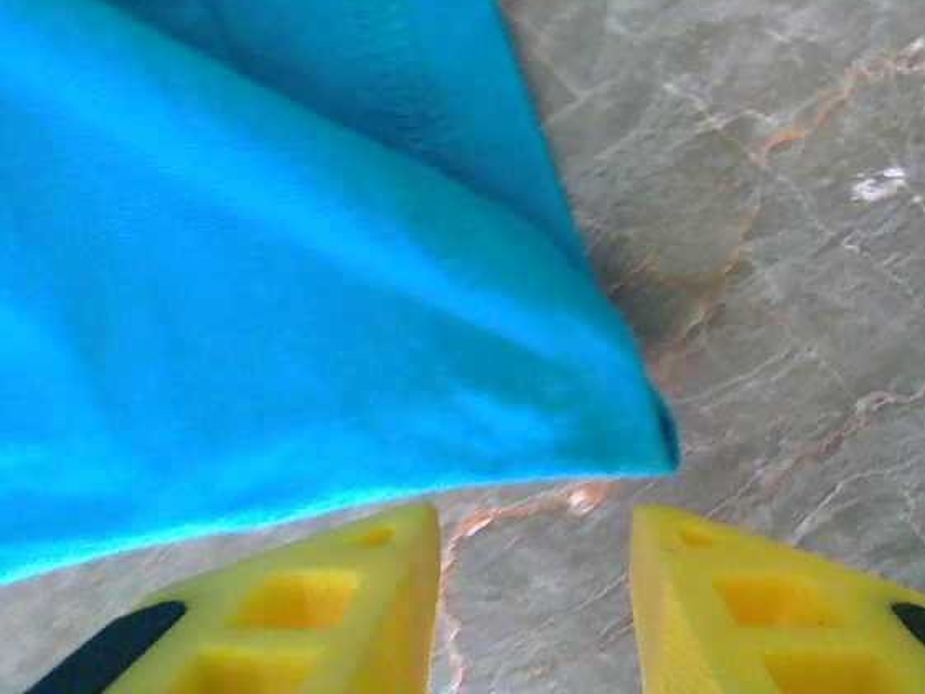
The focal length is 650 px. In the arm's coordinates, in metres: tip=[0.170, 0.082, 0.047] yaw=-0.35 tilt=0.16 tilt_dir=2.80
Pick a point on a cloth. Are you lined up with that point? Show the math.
Cloth: at (299, 290)
Where the gripper would land: (559, 424)
Error right in the image ≈ -0.047 m
Error up in the image ≈ 0.023 m
Image right, in the arm's axes = (cos(yaw), sin(yaw)) = (cos(-0.35), sin(-0.35)) = (0.939, -0.343)
Image up, in the arm's axes = (-sin(yaw), cos(yaw)) = (0.343, 0.939)
Move = error right · image right + error up · image up = -0.047 · (0.939, -0.343) + 0.023 · (0.343, 0.939) = (-0.036, 0.038) m
New position = tip + move = (0.170, 0.082) + (-0.036, 0.038) = (0.134, 0.120) m
Distance to move = √((-0.036)² + 0.038²) = 0.052 m
Lined up (within 0.02 m)? 0.052 ≥ 0.02, so no
